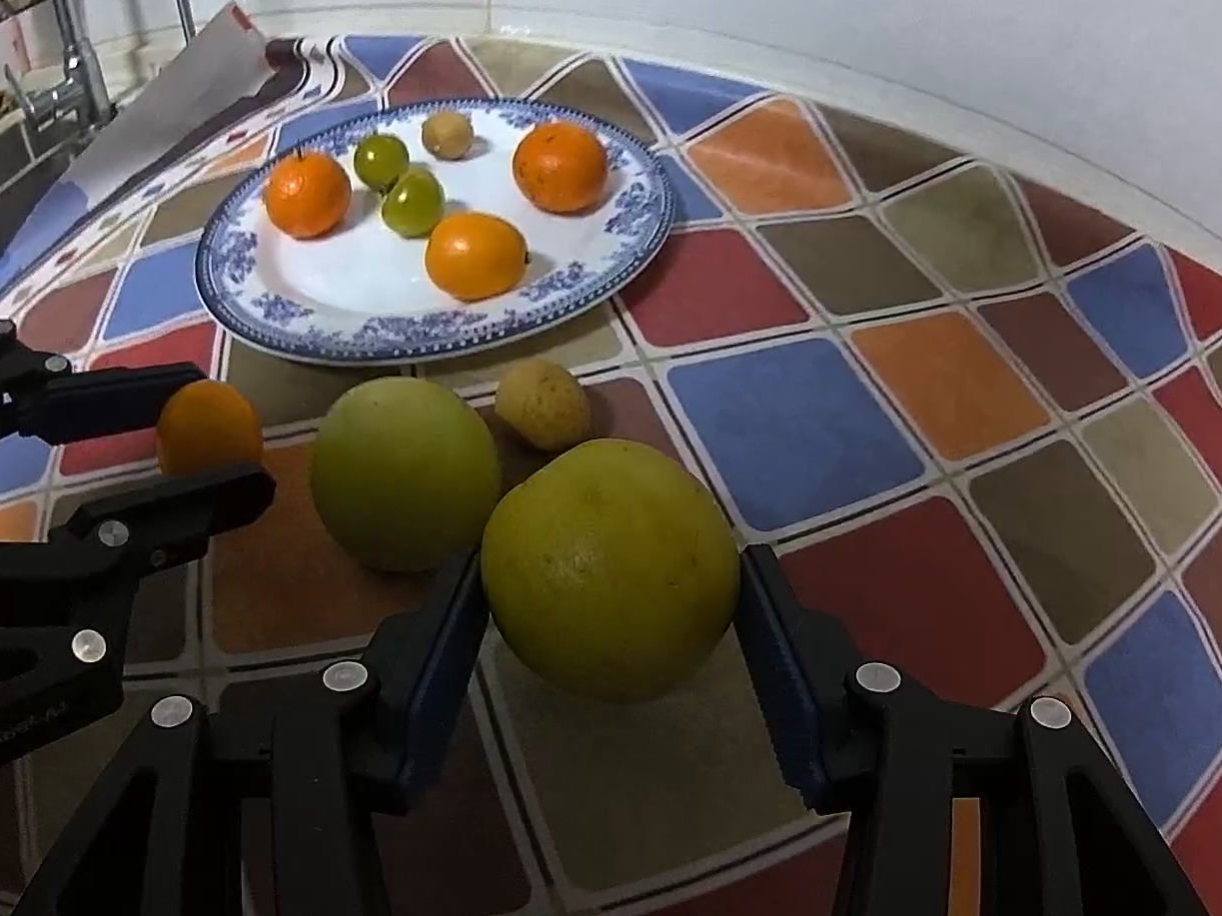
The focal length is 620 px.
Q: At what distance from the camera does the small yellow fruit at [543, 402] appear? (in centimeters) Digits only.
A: 17.0
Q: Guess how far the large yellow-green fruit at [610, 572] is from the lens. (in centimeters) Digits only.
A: 9.6
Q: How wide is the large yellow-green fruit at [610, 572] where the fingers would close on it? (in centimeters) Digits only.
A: 4.5
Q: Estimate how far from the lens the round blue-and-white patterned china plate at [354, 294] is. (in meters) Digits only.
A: 0.225
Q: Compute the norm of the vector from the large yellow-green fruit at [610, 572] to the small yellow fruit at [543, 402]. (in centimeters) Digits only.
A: 8.1
